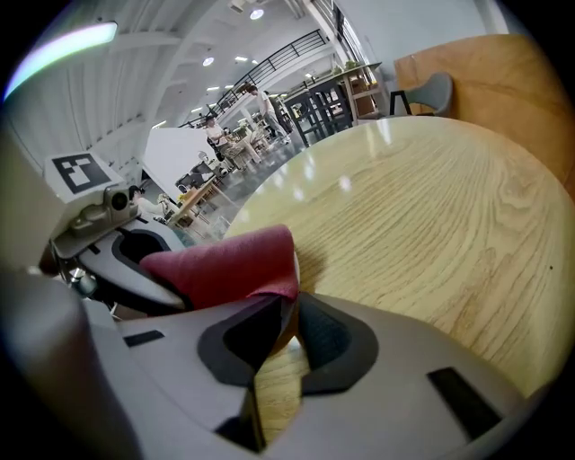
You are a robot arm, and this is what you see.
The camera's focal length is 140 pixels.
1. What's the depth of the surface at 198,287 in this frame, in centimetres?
8.0cm
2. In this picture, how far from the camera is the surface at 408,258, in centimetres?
8.3cm
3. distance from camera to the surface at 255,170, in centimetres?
302.6cm
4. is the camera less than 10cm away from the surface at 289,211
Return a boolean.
false
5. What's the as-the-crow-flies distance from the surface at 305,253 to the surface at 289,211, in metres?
0.081m
